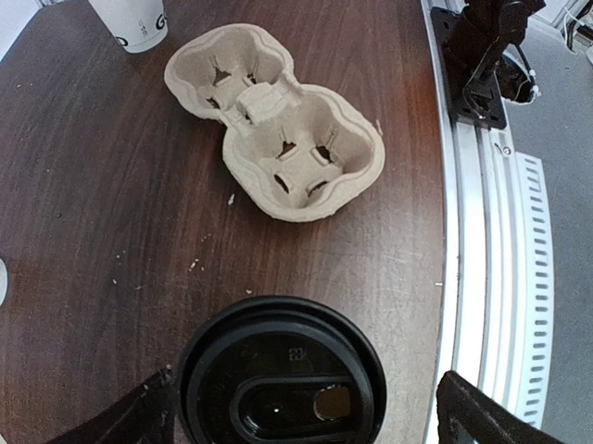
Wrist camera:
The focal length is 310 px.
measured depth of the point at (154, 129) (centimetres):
27.0
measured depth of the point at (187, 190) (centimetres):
25.3
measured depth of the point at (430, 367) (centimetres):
21.9
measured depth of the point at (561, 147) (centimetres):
27.8
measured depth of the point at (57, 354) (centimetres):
21.0
